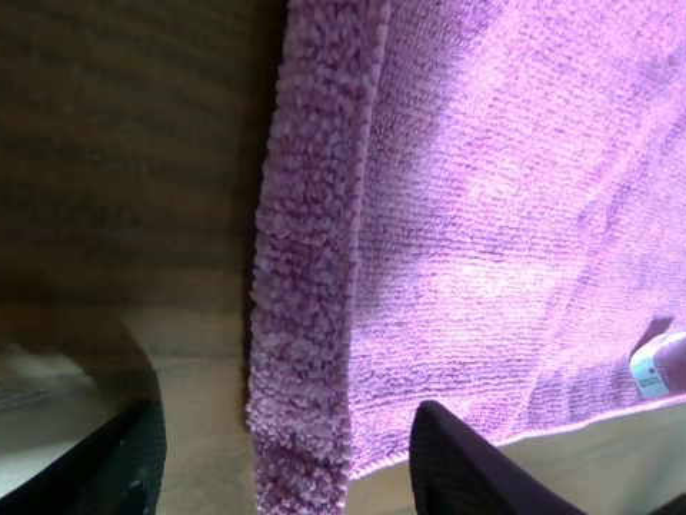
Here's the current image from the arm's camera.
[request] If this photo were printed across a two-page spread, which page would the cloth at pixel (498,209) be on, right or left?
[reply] Right.
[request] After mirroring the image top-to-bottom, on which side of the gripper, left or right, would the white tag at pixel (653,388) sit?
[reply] Right.
